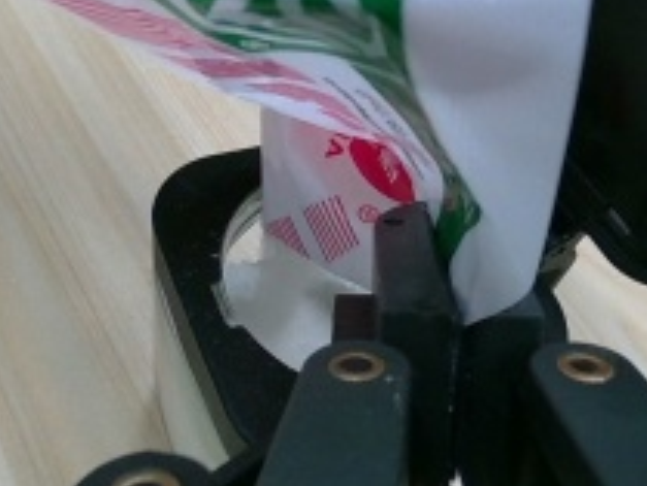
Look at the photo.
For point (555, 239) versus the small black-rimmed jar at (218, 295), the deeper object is point (555, 239).
